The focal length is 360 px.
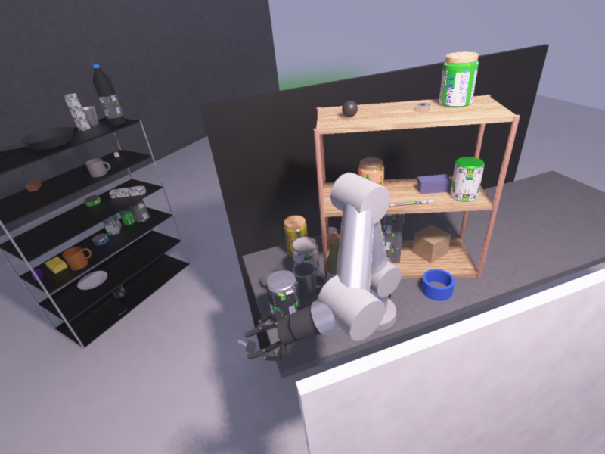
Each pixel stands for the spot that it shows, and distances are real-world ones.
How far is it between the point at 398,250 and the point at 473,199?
28.4cm

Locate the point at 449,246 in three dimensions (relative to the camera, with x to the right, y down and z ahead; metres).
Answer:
(0.520, 0.068, 1.266)

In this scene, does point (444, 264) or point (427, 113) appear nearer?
point (427, 113)

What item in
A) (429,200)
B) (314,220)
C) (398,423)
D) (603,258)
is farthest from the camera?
(314,220)

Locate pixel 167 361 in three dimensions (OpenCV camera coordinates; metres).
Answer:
(-0.730, 0.726, 1.937)

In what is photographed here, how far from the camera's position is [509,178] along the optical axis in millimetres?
1903

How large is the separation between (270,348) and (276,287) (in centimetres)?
25.4

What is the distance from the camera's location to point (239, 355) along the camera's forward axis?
1.926m

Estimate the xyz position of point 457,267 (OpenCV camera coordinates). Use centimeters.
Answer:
(50.9, 13.2, 117.1)

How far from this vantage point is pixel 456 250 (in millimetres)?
1242

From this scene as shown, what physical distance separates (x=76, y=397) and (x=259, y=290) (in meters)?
1.341

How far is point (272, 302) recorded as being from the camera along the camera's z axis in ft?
3.300

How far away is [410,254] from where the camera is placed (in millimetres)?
1248

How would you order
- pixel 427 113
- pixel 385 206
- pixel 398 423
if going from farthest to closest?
pixel 427 113, pixel 385 206, pixel 398 423

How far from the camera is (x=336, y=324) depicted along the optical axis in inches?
26.77

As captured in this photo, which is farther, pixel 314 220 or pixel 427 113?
pixel 314 220

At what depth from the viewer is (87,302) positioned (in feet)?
6.776

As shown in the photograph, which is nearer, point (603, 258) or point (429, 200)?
point (429, 200)

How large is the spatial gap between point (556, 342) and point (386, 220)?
572mm

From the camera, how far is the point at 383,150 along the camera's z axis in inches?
61.42

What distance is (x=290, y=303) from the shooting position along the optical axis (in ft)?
3.292

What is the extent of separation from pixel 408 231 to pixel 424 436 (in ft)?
2.739

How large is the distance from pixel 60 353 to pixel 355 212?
2122 mm
